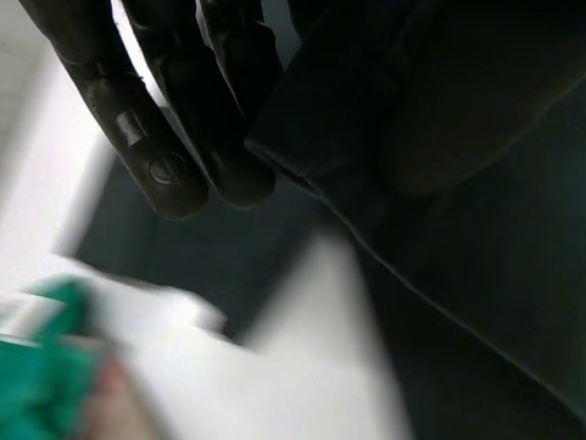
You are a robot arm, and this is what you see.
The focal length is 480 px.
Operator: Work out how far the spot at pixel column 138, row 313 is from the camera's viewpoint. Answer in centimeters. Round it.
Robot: 36 centimeters
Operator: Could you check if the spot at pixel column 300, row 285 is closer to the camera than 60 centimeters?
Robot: yes
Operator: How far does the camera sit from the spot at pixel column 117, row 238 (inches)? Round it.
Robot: 16 inches
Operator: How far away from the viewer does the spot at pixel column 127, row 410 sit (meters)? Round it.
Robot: 0.32 meters
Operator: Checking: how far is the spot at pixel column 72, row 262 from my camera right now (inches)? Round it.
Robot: 16 inches
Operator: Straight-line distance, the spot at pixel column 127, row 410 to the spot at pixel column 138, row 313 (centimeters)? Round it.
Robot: 7 centimeters
